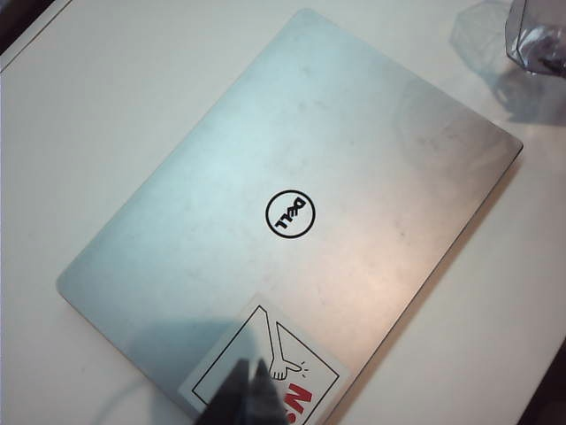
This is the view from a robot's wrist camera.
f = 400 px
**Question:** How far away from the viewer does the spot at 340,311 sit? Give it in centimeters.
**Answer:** 30.1 centimeters

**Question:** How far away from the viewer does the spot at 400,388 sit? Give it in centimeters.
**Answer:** 30.3 centimeters

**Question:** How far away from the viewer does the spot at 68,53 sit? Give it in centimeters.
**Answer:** 39.6 centimeters

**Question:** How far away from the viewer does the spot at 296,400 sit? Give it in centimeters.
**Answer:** 28.8 centimeters

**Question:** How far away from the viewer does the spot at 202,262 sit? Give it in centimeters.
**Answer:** 31.5 centimeters

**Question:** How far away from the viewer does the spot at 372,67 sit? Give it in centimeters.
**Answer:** 34.8 centimeters

